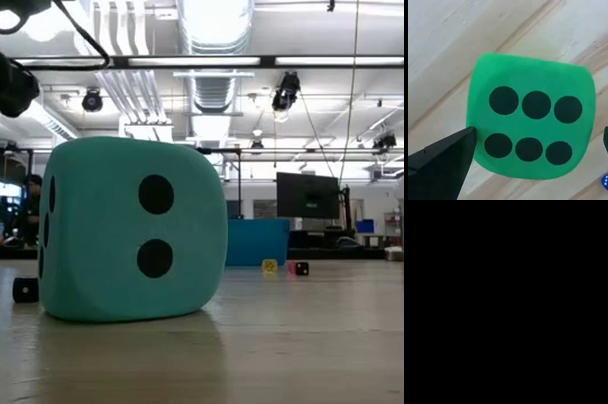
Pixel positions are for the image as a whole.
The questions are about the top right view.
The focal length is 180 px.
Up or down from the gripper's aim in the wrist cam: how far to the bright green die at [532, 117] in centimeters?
1.1cm up
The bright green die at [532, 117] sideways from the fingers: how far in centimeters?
0.6cm to the left
